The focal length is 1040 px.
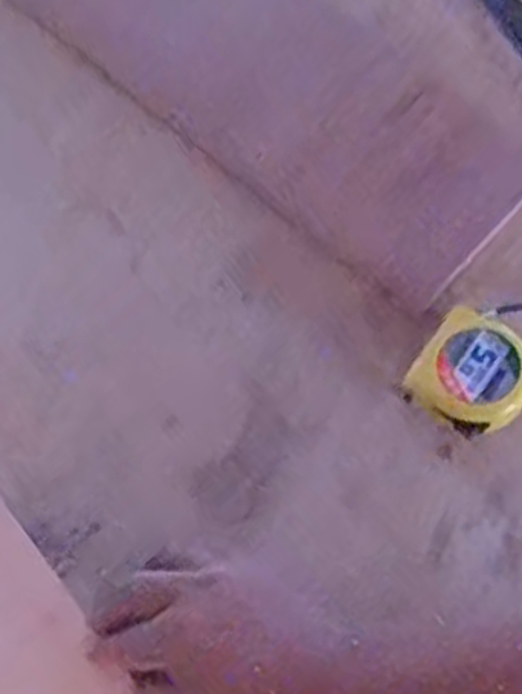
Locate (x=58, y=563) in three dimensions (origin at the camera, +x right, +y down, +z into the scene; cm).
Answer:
(-11.4, 12.1, 57.8)

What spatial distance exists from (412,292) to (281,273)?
0.265ft

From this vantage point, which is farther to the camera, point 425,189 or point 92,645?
point 425,189

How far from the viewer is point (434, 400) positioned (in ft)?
1.94

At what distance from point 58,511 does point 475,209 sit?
0.31 metres

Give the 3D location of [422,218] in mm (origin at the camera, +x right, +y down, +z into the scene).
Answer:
(100, -78, 659)

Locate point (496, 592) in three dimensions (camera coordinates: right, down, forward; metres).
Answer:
(0.131, 0.136, 0.564)

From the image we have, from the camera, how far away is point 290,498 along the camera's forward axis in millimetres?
583

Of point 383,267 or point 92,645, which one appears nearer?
point 92,645

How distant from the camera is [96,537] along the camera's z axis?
578 millimetres

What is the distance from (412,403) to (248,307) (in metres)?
0.12

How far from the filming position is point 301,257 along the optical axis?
2.143ft

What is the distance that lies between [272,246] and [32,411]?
17.7 centimetres

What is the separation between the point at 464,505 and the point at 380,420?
6.9 centimetres

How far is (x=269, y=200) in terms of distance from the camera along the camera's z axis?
66.8 cm

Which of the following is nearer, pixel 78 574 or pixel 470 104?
pixel 78 574

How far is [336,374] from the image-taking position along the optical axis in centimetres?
61.6

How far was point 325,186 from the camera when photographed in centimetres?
67.4

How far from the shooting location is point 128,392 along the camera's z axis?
0.61 metres

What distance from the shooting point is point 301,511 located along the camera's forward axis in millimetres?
580

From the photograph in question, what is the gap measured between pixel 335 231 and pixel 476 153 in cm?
10.2
